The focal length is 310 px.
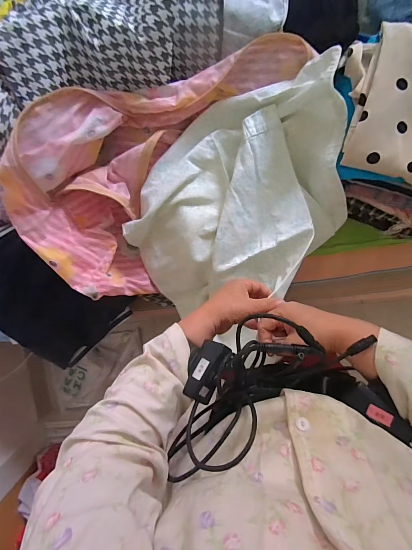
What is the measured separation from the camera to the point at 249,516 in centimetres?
23.2

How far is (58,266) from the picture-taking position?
53.5 cm

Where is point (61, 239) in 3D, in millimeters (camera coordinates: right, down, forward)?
(-250, -61, 542)

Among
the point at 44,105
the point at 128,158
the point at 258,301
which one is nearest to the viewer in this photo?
the point at 258,301

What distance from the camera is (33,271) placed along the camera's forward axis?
648mm

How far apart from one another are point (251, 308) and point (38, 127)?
0.419 metres

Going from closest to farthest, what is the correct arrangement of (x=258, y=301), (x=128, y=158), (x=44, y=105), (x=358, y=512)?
(x=358, y=512)
(x=258, y=301)
(x=44, y=105)
(x=128, y=158)

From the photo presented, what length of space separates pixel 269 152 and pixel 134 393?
1.404 feet

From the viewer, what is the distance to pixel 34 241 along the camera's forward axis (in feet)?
1.712

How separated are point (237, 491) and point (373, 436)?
0.454 feet

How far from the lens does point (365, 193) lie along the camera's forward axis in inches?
20.91

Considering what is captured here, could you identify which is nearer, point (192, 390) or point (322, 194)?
point (192, 390)

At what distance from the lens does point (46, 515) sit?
0.810 ft

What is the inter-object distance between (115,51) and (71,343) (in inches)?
22.77

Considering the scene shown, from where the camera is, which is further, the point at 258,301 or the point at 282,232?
the point at 282,232

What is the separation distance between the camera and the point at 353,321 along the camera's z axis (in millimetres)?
353

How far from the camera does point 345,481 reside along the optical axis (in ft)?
0.845

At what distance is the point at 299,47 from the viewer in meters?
0.482

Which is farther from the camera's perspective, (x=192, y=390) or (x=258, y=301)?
(x=258, y=301)

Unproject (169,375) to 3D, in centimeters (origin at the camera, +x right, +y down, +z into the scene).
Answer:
(-4.3, 11.6, 36.1)

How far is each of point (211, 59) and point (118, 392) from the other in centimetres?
53.9

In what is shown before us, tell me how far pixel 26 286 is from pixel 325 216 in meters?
0.601

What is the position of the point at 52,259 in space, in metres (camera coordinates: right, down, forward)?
(-0.258, -0.026, 0.524)
